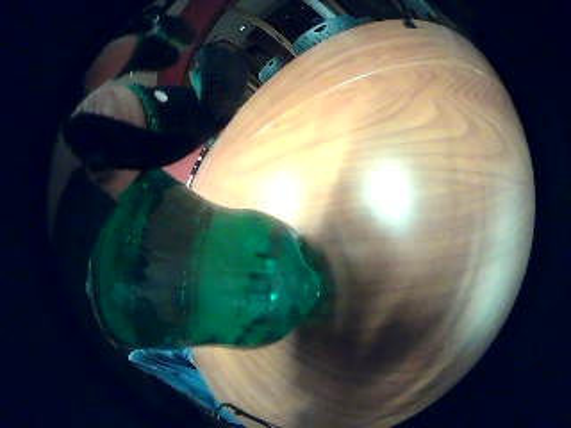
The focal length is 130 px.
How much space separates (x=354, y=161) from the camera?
0.222ft

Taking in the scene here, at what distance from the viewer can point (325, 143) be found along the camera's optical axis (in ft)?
0.289

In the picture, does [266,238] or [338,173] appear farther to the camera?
[338,173]

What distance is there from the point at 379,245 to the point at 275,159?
11.6 cm

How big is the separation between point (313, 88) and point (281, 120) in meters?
0.061

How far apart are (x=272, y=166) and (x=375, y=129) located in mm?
96

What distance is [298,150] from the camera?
0.355 feet

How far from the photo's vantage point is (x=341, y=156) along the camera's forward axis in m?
0.075

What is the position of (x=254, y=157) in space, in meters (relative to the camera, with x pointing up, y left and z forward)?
(0.066, 0.048, 0.174)

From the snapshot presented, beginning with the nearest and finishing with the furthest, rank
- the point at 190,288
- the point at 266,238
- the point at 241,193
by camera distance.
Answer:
the point at 190,288, the point at 266,238, the point at 241,193

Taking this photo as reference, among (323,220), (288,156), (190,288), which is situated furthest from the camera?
(288,156)

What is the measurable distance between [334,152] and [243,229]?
2.77 inches

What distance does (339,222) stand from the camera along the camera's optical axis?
0.209ft

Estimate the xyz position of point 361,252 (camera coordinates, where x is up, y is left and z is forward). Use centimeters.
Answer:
(-2.0, -3.0, 5.1)

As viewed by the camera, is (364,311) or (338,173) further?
(338,173)

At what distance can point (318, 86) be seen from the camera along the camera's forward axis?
12.8 cm

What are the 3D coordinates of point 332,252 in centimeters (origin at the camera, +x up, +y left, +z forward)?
(-2.2, -2.1, 6.1)

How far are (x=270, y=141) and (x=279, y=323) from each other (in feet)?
0.565

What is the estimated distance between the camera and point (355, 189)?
0.062 metres

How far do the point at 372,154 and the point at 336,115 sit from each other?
0.176 ft

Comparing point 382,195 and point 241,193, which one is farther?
point 241,193

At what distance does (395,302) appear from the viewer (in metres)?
0.034

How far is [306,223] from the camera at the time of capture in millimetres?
78
